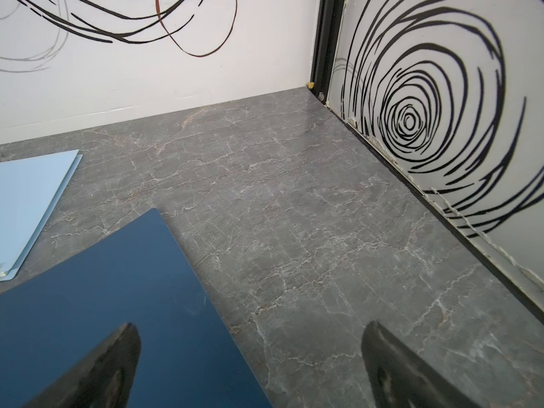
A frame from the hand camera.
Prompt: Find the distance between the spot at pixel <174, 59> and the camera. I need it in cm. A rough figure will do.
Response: 37 cm

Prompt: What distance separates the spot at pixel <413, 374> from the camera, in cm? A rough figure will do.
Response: 7 cm

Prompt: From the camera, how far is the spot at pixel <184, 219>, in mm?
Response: 233 mm

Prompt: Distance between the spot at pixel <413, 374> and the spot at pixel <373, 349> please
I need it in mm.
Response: 21 mm

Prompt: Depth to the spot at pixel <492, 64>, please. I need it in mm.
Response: 226 mm

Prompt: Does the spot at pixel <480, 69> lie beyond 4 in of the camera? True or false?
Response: True

